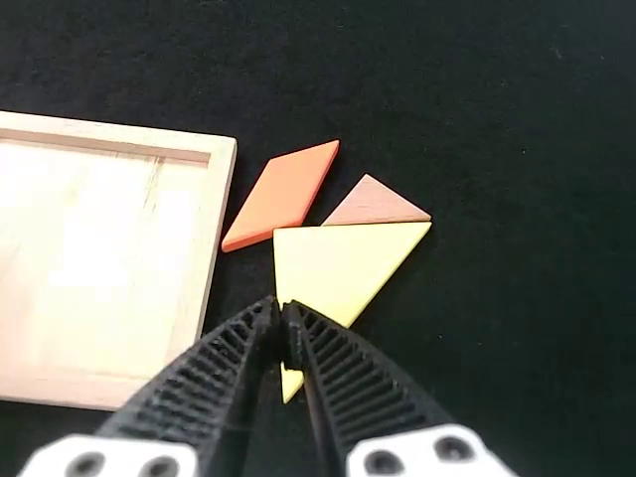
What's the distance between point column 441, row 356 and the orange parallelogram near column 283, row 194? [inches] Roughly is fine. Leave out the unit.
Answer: 4
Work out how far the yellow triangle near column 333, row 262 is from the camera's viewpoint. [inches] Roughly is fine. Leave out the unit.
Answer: 7
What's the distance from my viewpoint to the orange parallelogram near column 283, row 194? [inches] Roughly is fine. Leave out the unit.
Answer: 8
